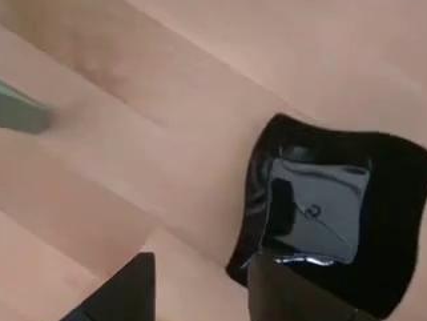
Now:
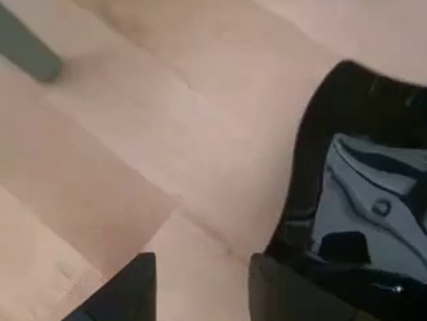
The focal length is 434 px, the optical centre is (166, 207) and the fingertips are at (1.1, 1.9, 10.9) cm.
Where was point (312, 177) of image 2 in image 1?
[261, 195]
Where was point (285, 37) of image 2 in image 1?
[234, 82]
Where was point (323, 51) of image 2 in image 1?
[265, 91]
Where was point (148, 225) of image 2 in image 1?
[136, 238]
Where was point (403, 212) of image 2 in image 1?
[329, 212]
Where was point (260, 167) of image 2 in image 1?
[220, 186]
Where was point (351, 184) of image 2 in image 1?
[291, 193]
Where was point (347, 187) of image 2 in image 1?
[288, 195]
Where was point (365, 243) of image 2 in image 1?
[303, 235]
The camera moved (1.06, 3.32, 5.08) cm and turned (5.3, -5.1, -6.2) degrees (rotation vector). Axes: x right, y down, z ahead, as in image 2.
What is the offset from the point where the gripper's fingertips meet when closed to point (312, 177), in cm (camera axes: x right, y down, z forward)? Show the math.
In image 1: (261, 195)
Lens distortion: small
With the camera's turn undone = (261, 195) rotated by (-5.3, 5.1, 6.2) degrees = (301, 248)
Shift in y = 248 − 177 = 71 px
Pixels from centre = 248 − 207 = 41 px
Depth = (focal length × move down − pixels from centre × move ahead) / shift = (434 × 3.32 − 41 × 5.08) / 71 = (1440.88 − 208.28) / 71 = 1232.6 / 71 = 17.4 cm
Right of the camera = (x − centre x) × depth / focal length = (312 − 166) × 17.4 / 434 = 5.9 cm
Down from the camera = (y − centre y) × depth / focal length = (177 − 207) × 17.4 / 434 = -1.2 cm
Offset = (right, down, depth) − fingertips = (5.9, -1.2, 17.4) − (1.1, 1.9, 10.9) = (4.8, -3.1, 6.5) cm
Is that point where the fingertips would close? no
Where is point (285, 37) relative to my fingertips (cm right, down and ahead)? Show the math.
In image 1: (234, 82)
Lens distortion: small
With the camera's turn undone = (234, 82) rotated by (-5.3, 5.1, 6.2) degrees = (283, 133)
Shift in y = 133 − 37 = 96 px
Pixels from centre = 133 − 207 = -74 px
Depth = (focal length × move down − pixels from centre × move ahead) / shift = (434 × 3.32 − (-74) × 5.08) / 96 = (1440.88 − (-375.92)) / 96 = 1816.8 / 96 = 18.9 cm
Right of the camera = (x − centre x) × depth / focal length = (285 − 166) × 18.9 / 434 = 5.2 cm
Down from the camera = (y − centre y) × depth / focal length = (37 − 207) × 18.9 / 434 = -7.4 cm
Offset = (right, down, depth) − fingertips = (5.2, -7.4, 18.9) − (1.1, 1.9, 10.9) = (4.1, -9.3, 8.0) cm
Is that point where the fingertips would close? no
